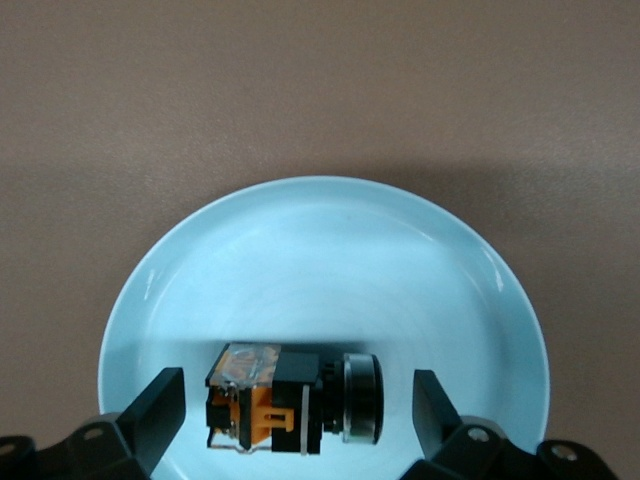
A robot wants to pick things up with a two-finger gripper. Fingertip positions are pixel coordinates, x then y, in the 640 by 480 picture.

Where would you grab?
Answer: [[268, 464], [357, 297]]

